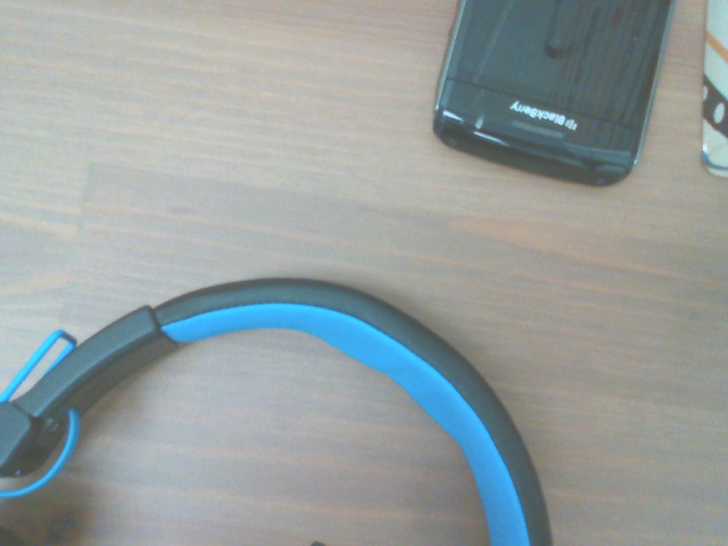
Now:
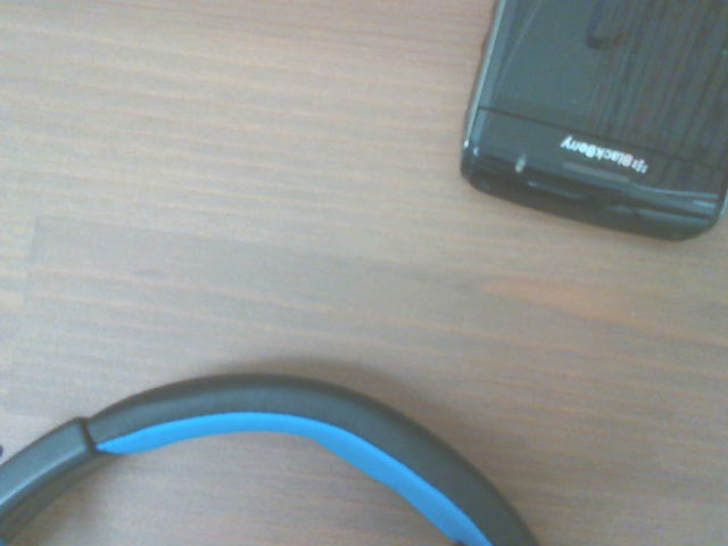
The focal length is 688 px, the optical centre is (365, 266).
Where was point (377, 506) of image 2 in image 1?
[365, 400]
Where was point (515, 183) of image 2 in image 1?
[476, 140]
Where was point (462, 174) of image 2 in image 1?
[434, 133]
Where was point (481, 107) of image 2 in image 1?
[448, 78]
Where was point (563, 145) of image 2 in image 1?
[512, 107]
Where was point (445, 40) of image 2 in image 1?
[421, 29]
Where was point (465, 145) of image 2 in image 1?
[436, 108]
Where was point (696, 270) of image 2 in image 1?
[620, 212]
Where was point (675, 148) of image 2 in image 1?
[599, 111]
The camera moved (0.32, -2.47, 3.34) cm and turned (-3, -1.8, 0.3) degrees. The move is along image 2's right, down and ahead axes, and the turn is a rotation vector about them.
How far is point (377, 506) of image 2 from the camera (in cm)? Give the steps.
In image 1: (365, 400)
Lens distortion: small
With the camera's turn undone = (365, 400) rotated by (3, 1.8, -0.3) degrees = (387, 363)
Parallax in y = 363 - 506 = -143 px
Pixels from centre = 363 - 266 = 97 px
Depth = (focal length × move down - pixels from centre × move ahead) / parallax = (688 × (-2.47) - 97 × 3.34) / (-143) = (-1699.36 - 323.98) / (-143) = -2023.34 / (-143) = 14.1 cm
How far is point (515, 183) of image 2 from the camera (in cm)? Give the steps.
In image 1: (476, 140)
Lens distortion: small
With the camera's turn undone = (476, 140) rotated by (3, 1.8, -0.3) degrees = (499, 101)
Parallax in y = 101 - 183 = -82 px
Pixels from centre = 101 - 266 = -165 px
Depth = (focal length × move down - pixels from centre × move ahead) / parallax = (688 × (-2.47) - (-165) × 3.34) / (-82) = (-1699.36 - (-551.1)) / (-82) = -1148.26 / (-82) = 14.0 cm
